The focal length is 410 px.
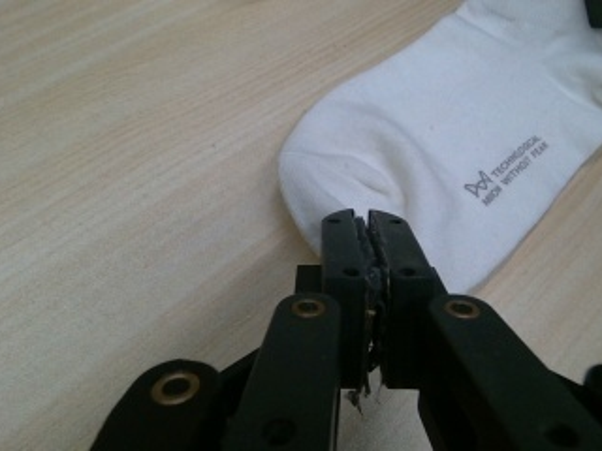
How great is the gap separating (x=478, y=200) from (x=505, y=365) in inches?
3.71

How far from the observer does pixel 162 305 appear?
0.358 feet

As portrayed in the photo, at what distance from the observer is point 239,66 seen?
0.146 m

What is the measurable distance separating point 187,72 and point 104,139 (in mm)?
37

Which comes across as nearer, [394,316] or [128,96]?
[394,316]

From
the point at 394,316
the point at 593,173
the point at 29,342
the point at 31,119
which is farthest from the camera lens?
the point at 593,173

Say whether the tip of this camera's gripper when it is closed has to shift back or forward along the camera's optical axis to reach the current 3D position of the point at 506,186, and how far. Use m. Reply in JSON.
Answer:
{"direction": "forward", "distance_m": 0.028}

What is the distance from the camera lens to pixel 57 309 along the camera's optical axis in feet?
0.345

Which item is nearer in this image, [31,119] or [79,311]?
[79,311]

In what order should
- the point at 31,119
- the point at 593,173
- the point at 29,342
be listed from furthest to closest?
1. the point at 593,173
2. the point at 31,119
3. the point at 29,342

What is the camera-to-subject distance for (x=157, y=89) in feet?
0.450

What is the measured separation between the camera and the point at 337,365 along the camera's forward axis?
5.7 cm

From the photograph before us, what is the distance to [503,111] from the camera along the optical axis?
156 mm

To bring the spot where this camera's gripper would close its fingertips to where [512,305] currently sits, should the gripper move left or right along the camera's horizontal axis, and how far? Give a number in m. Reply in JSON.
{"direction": "right", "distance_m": 0.049}

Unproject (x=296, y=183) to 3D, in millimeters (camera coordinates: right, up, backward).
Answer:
(-1, 11, -110)

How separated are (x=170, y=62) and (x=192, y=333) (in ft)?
0.303

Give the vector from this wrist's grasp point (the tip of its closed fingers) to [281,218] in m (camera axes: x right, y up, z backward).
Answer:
(-0.023, 0.009, -0.006)

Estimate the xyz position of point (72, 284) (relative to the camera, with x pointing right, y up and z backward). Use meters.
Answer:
(-0.058, -0.015, -0.108)

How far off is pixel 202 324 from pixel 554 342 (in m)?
0.104

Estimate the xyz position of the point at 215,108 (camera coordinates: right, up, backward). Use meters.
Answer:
(-0.028, 0.039, -0.137)

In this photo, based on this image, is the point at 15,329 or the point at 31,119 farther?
the point at 31,119

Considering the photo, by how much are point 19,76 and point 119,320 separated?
8.6 cm

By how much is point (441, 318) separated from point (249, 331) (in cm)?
5.9

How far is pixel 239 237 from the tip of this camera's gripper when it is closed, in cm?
3.5

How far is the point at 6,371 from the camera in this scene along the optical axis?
0.322ft

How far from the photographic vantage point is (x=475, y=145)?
5.74 inches

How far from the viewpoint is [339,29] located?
0.162 m
